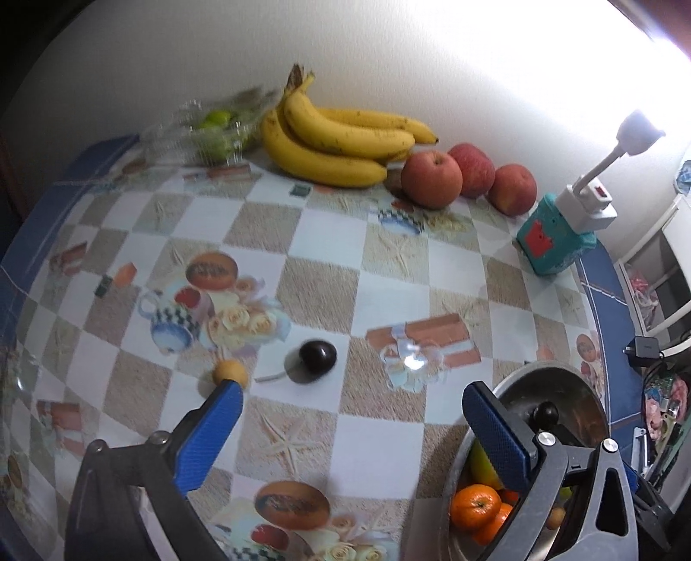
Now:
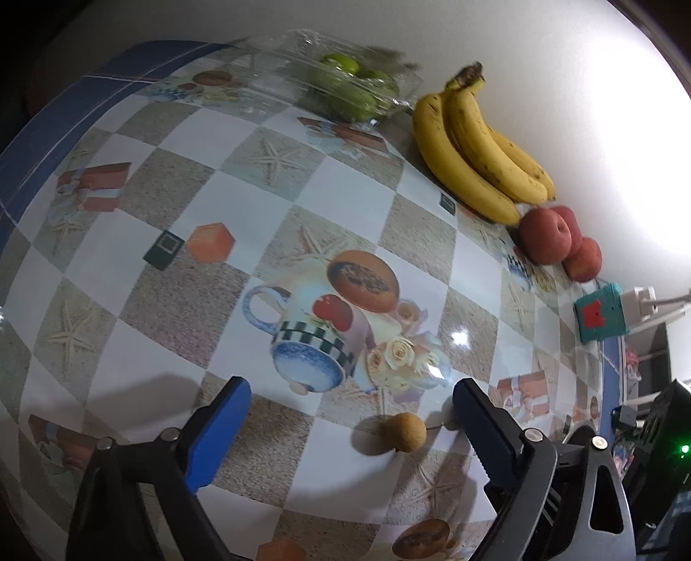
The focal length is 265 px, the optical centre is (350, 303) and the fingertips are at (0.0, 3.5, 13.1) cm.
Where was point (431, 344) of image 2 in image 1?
[268, 305]
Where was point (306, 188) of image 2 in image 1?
[179, 224]
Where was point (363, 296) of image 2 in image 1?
[209, 282]
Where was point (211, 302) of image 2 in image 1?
[123, 308]
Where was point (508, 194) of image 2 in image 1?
[363, 156]
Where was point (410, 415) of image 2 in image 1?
[227, 360]
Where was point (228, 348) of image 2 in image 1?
[130, 332]
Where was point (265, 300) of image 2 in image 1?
[149, 299]
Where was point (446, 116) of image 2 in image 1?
[284, 121]
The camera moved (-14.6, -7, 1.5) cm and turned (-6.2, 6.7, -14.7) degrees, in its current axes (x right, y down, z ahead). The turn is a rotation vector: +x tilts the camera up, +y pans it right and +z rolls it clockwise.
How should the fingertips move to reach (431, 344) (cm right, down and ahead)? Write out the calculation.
In image 1: (268, 305)
Lens distortion: small
Corrected for the turn = (268, 305) rotated by (6.2, -6.7, 14.7) degrees = (238, 250)
Shift in x = 238 - 431 = -193 px
Pixels from centre = 238 - 350 = -112 px
Depth = (focal length * move right - pixels from centre * move ahead) / shift = (265 * (-14.6) - (-112) * 1.5) / (-193) = (-3869 - (-168)) / (-193) = -3701 / (-193) = 19.2 cm
Right of the camera: about 6.1 cm
Down from the camera: about 3.1 cm
From the fingertips = (right, down, depth) - fingertips = (6.1, 3.1, 19.2) - (0.0, 3.5, 13.1) = (6.1, -0.4, 6.1) cm
Would closing now pinch that exact spot? no
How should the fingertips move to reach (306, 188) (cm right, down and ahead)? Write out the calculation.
In image 1: (179, 224)
Lens distortion: too large to triangulate
Estimated depth: about 18.2 cm
Right of the camera: about -3.2 cm
Down from the camera: about -8.5 cm
From the fingertips = (right, down, depth) - fingertips = (-3.2, -8.5, 18.2) - (0.0, 3.5, 13.1) = (-3.2, -12.0, 5.1) cm
Would closing now pinch that exact spot? no
